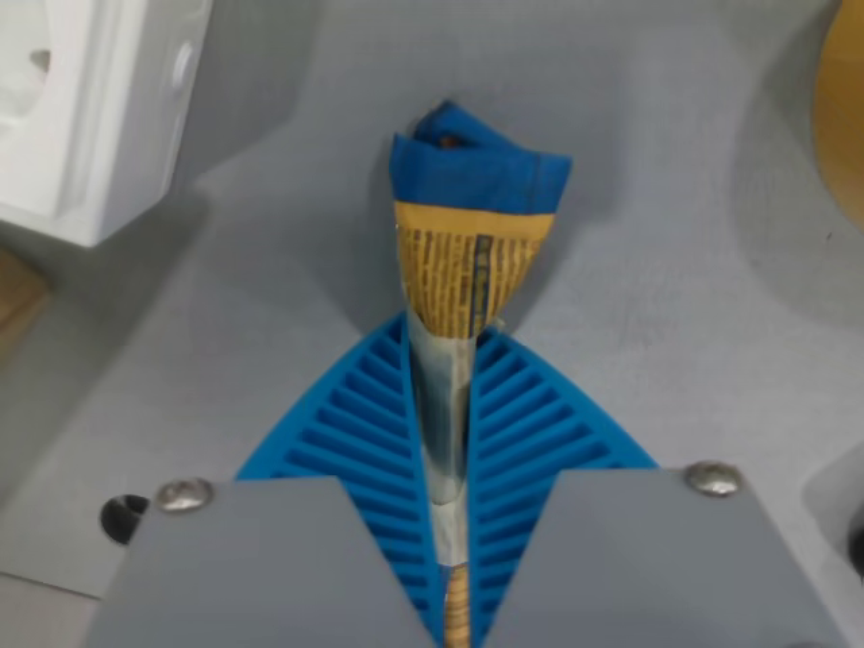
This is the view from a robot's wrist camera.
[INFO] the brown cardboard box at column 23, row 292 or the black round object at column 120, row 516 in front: The brown cardboard box.
